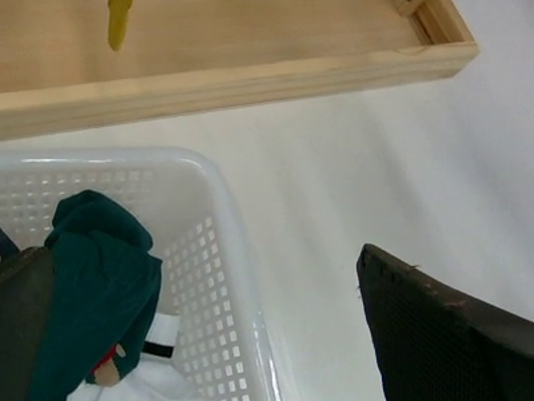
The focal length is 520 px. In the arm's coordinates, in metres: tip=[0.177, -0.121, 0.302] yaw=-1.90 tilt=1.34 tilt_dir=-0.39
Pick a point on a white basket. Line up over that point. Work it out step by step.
White basket: pixel (176, 191)
Spot straight below the gripper: (110, 373)
Gap right in the image ≈ 0.037 m
Gap up in the image ≈ 0.128 m
Image right, in the arm's axes = (cos(yaw), sin(yaw)) = (cos(-1.90), sin(-1.90)) = (-0.323, -0.946)
Image up, in the arm's axes = (-sin(yaw), cos(yaw)) = (0.946, -0.323)
Move = gap right × image right + gap up × image up = 0.037 × (-0.323, -0.946) + 0.128 × (0.946, -0.323) = (0.109, -0.076) m
Goal = tip + move = (0.177, -0.121) + (0.109, -0.076) = (0.286, -0.197) m
Length of the move = √(0.109² + (-0.076)²) = 0.133 m
Already lined up (within 0.02 m)? 0.133 ≥ 0.02, so no
